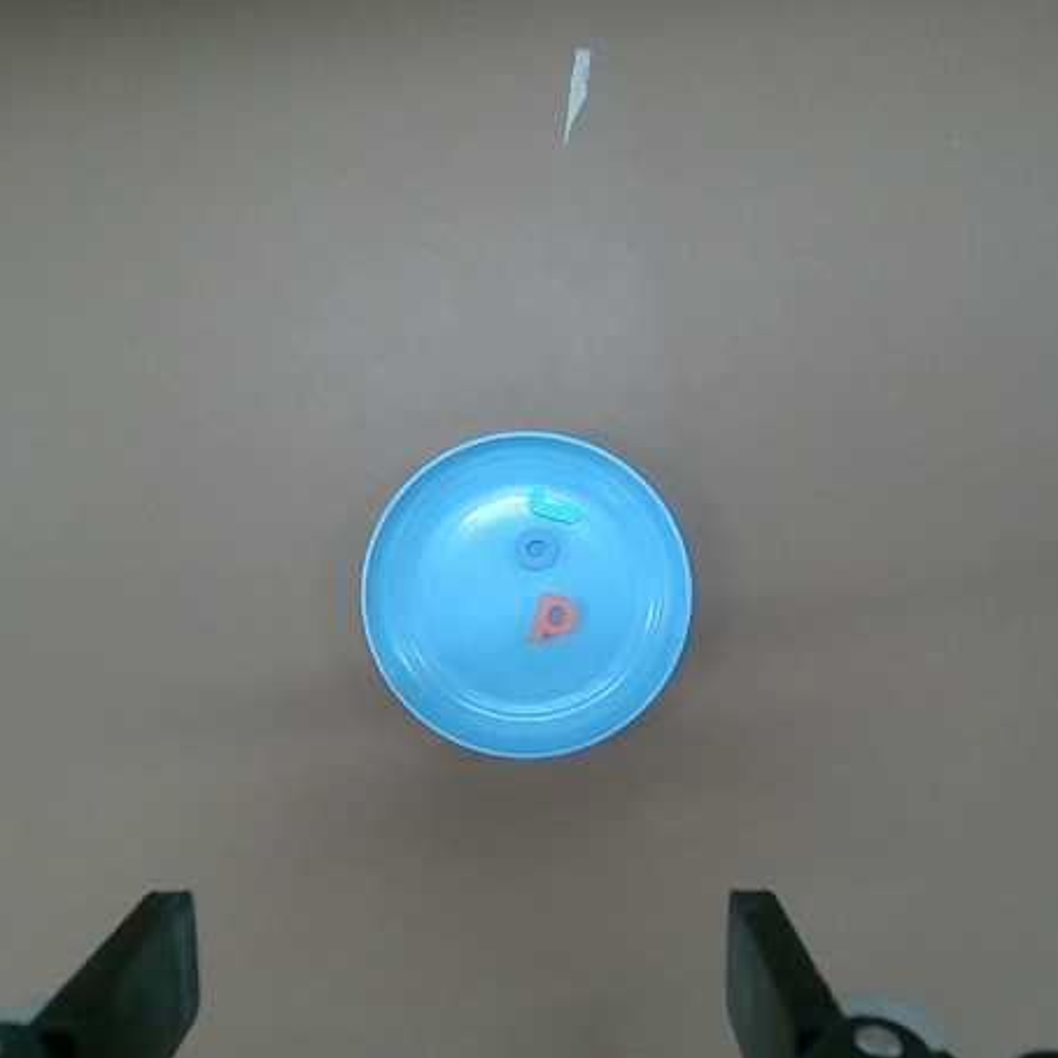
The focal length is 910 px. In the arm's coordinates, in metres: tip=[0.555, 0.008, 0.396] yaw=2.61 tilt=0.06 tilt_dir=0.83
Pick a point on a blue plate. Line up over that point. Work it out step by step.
Blue plate: pixel (527, 572)
Spot straight below the gripper: (514, 574)
Error right in the image ≈ 0.008 m
Error up in the image ≈ 0.001 m
Image right, in the arm's axes = (cos(yaw), sin(yaw)) = (cos(2.61), sin(2.61)) = (-0.862, 0.507)
Image up, in the arm's axes = (-sin(yaw), cos(yaw)) = (-0.507, -0.862)
Move = error right * image right + error up * image up = 0.008 * (-0.862, 0.507) + 0.001 * (-0.507, -0.862) = (-0.007, 0.003) m
New position = tip + move = (0.555, 0.008) + (-0.007, 0.003) = (0.548, 0.011) m
Length of the move = sqrt((-0.007)^2 + 0.003^2) = 0.008 m
Already lined up (within 0.02 m)? 0.008 < 0.02, so yes
